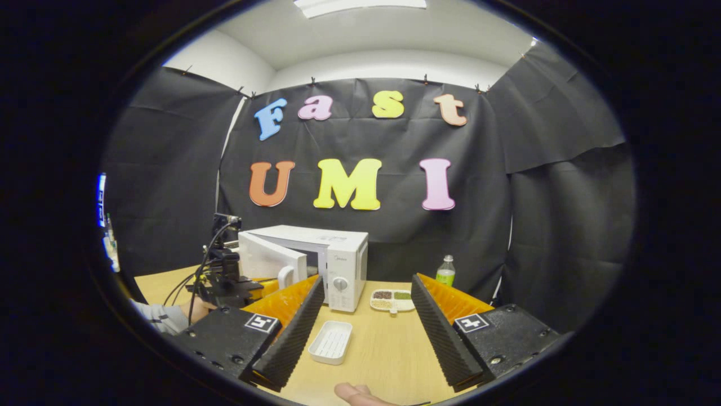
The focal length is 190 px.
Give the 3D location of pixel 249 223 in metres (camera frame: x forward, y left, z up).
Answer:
(1.002, 0.739, -0.122)

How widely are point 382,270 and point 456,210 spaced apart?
1.709ft

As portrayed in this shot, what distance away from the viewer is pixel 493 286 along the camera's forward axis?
0.76 meters

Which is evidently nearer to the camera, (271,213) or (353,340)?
(353,340)

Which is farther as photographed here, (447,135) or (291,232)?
(447,135)

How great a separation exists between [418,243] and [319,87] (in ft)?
4.38

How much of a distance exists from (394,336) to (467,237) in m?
0.70

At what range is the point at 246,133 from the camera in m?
1.02

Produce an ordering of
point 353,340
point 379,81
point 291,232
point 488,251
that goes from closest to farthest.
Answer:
point 353,340, point 291,232, point 488,251, point 379,81

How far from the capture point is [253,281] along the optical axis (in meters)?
0.29

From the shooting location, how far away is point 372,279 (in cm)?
87.7

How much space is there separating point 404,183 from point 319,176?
46.3 centimetres

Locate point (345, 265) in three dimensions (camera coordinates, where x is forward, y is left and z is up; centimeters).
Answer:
(47.1, 4.9, -18.6)

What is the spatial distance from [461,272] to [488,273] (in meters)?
0.18

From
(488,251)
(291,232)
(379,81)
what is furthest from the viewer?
(379,81)

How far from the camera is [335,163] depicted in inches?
37.88

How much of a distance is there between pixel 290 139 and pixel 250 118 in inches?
19.43

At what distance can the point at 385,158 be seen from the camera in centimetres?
93.2

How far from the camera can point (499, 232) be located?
77.8 cm

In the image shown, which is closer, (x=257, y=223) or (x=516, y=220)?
(x=516, y=220)

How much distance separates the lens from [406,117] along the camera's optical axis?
933 mm

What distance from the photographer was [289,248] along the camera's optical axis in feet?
1.71

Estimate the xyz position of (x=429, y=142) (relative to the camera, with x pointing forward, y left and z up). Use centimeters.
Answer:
(89.6, -37.3, 40.2)
